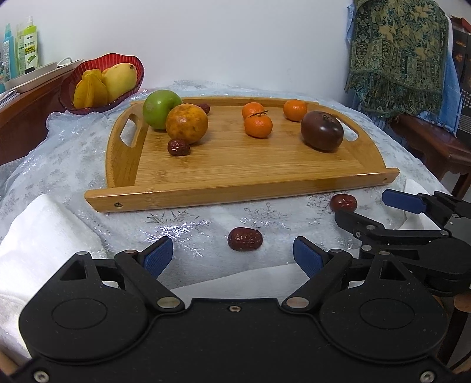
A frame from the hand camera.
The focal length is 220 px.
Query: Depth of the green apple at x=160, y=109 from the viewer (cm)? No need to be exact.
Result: roughly 27 centimeters
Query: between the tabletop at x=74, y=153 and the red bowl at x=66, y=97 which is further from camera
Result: the red bowl
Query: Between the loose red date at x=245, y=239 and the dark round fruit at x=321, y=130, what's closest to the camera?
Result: the loose red date
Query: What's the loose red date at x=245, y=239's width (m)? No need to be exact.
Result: roughly 0.02 meters
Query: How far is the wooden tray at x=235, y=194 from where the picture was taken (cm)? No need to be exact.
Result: roughly 20 centimeters
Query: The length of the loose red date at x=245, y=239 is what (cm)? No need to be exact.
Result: roughly 3 centimeters
